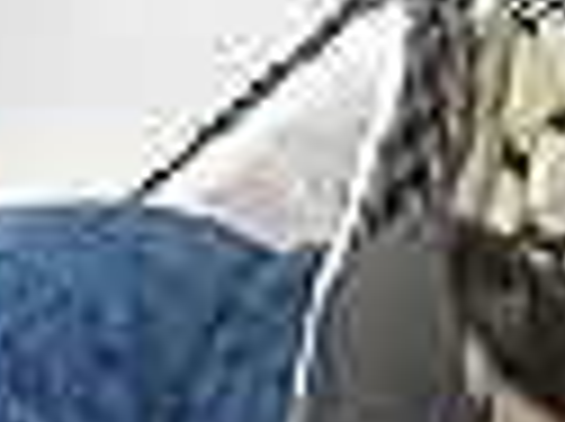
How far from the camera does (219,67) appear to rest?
96.9 cm

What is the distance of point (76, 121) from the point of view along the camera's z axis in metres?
1.191

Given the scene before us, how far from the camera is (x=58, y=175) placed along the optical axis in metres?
1.336

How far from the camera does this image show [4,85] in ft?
3.961

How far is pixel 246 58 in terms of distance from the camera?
93.9cm

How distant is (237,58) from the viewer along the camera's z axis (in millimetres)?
947

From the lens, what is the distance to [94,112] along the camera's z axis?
115.2cm
